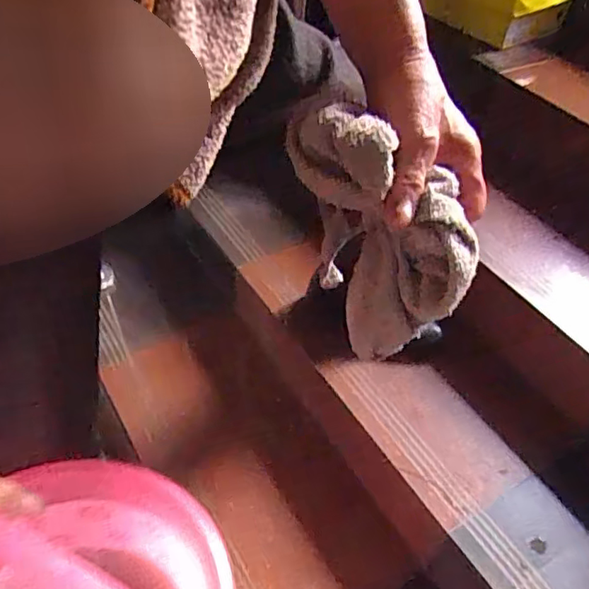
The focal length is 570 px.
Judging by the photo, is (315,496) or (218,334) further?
(218,334)

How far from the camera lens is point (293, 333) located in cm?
105.8

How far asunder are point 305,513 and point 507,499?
0.339m

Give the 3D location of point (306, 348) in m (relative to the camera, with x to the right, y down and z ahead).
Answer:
(0.022, 0.100, 1.039)

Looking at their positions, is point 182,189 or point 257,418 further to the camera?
point 257,418

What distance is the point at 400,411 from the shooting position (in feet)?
2.852

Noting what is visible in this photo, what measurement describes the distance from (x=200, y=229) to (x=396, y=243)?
816 mm

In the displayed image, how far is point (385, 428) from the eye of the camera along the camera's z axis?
0.856 m

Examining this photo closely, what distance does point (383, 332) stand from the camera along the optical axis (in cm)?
47.3

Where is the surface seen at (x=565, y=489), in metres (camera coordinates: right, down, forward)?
(0.390, 0.281, 0.796)

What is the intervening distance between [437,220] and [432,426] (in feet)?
1.798

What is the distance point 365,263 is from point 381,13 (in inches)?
6.91

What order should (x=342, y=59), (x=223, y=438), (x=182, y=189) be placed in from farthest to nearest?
1. (x=223, y=438)
2. (x=342, y=59)
3. (x=182, y=189)

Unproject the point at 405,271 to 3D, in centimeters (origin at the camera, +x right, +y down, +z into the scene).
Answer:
(8.3, -1.7, 42.2)

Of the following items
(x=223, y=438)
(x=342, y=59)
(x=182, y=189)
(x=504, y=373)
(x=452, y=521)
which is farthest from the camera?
(x=223, y=438)

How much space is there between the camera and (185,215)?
3.903ft

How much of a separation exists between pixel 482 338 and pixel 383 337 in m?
0.510

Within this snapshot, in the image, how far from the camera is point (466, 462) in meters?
0.816

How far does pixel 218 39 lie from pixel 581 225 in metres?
0.950

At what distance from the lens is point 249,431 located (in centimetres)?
100.1

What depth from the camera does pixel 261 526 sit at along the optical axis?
0.890m

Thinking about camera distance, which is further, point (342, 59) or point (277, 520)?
point (277, 520)

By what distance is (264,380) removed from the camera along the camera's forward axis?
104.5 cm
